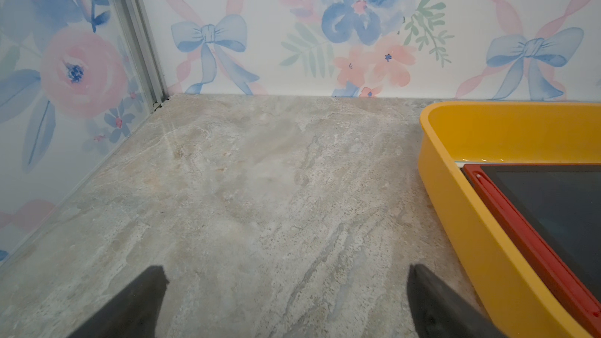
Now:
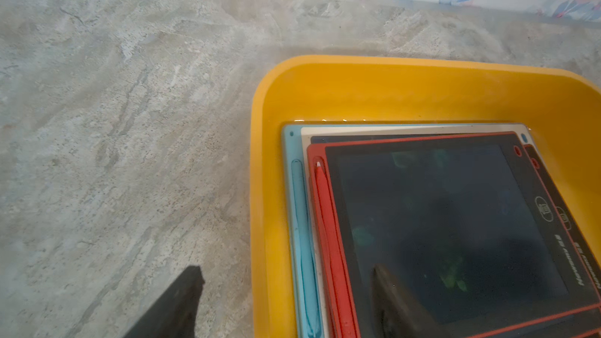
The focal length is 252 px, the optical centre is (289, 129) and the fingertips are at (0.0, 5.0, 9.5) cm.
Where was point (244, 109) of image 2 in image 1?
[391, 157]
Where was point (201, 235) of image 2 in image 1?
[384, 233]
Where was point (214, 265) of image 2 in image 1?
[403, 256]
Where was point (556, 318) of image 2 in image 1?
out of view
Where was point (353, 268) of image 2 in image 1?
[557, 247]
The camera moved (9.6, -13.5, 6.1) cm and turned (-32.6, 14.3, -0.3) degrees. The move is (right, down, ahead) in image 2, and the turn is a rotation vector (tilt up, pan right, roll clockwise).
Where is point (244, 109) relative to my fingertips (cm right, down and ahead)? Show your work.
Match in image 1: (391, 157)
Lens distortion: small
With the camera's turn undone = (391, 157) rotated by (32.6, -14.3, 0.3) degrees = (329, 8)
Disparity in y = 8 − 109 = -101 px
Pixels from centre = 8 − 129 = -121 px
Depth = (focal length × move down − pixels from centre × move ahead) / disparity = (252 × (-13.5) − (-121) × 6.1) / (-101) = (-3402 − (-738.1)) / (-101) = -2663.9 / (-101) = 26.4 cm
Right of the camera ≈ -4.7 cm
Down from the camera ≈ -1.9 cm
From the fingertips = (right, down, depth) − fingertips = (-4.7, -1.9, 26.4) − (0.0, 5.0, 9.5) = (-4.7, -6.9, 16.9) cm
Would closing now pinch that exact spot? no
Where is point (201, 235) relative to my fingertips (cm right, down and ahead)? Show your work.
Match in image 1: (384, 233)
Lens distortion: small
With the camera's turn undone = (384, 233) rotated by (32.6, -14.3, 0.3) degrees = (312, 82)
Disparity in y = 82 − 235 = -153 px
Pixels from centre = 82 − 129 = -47 px
Depth = (focal length × move down − pixels from centre × move ahead) / disparity = (252 × (-13.5) − (-47) × 6.1) / (-153) = (-3402 − (-286.7)) / (-153) = -3115.3 / (-153) = 20.4 cm
Right of the camera ≈ -7.1 cm
Down from the camera ≈ 8.0 cm
From the fingertips = (right, down, depth) − fingertips = (-7.1, 8.0, 20.4) − (0.0, 5.0, 9.5) = (-7.1, 3.0, 10.9) cm
Would closing now pinch that exact spot? no
